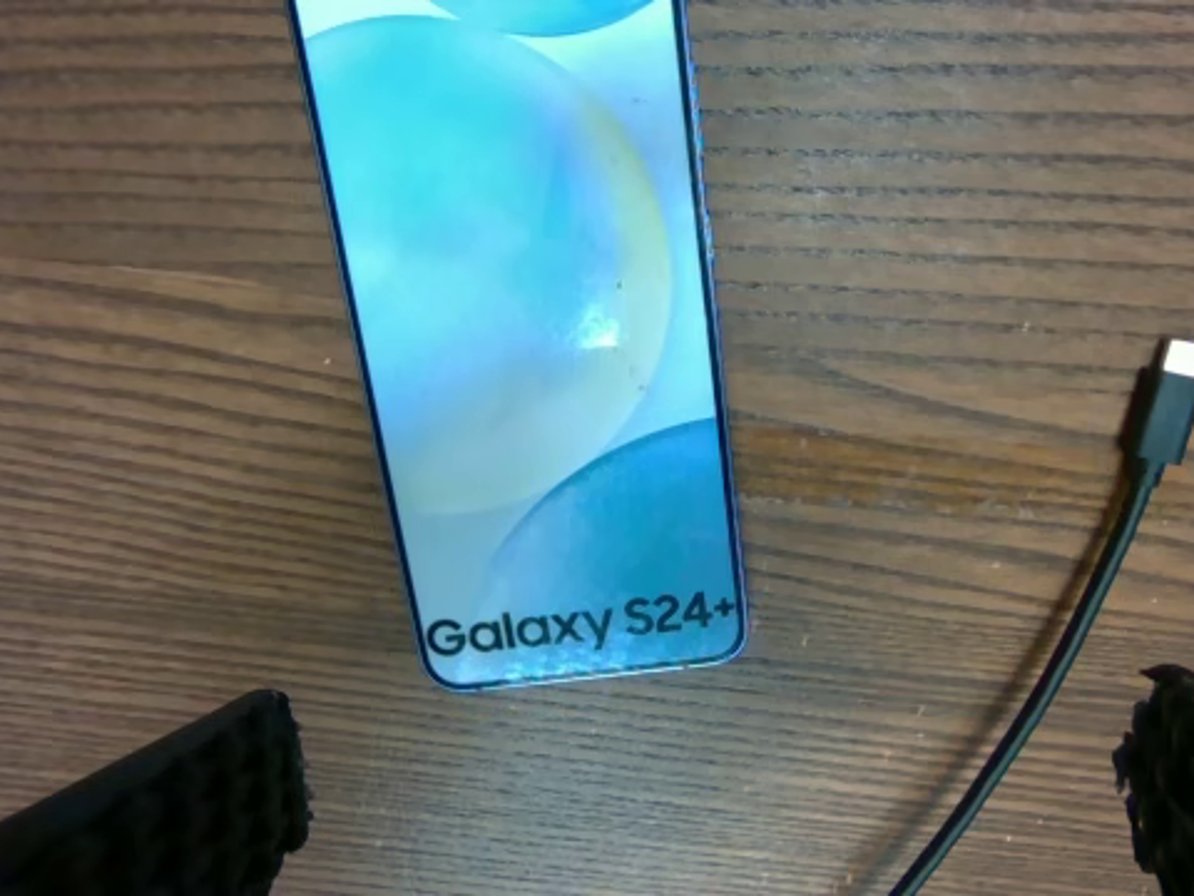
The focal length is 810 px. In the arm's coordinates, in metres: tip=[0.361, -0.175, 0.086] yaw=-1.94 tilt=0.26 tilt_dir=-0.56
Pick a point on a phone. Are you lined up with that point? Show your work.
Phone: pixel (503, 115)
Where the gripper would land: (667, 527)
Error right in the image ≈ -0.032 m
Error up in the image ≈ 0.084 m
Image right, in the arm's axes = (cos(yaw), sin(yaw)) = (cos(-1.94), sin(-1.94)) = (-0.361, -0.933)
Image up, in the arm's axes = (-sin(yaw), cos(yaw)) = (0.933, -0.361)
Move = error right * image right + error up * image up = -0.032 * (-0.361, -0.933) + 0.084 * (0.933, -0.361) = (0.090, 0.000) m
Target = tip + move = (0.361, -0.175) + (0.090, 0.000) = (0.451, -0.175) m
Distance to move = sqrt(0.090^2 + 0.000^2) = 0.090 m
Lined up (within 0.02 m)? 0.090 >= 0.02, so no
